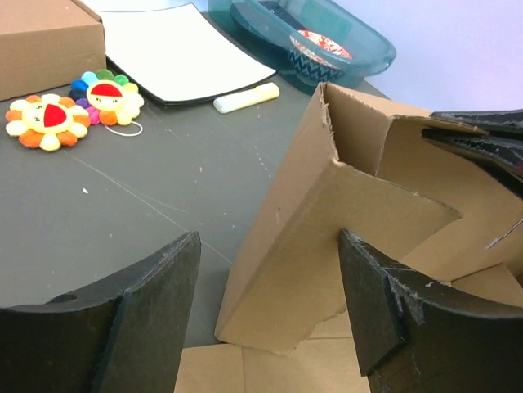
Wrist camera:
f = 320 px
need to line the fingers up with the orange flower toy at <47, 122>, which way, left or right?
left
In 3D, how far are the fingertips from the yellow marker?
approx. 14.3in
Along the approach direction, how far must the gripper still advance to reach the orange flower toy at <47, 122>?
approx. 6.1in
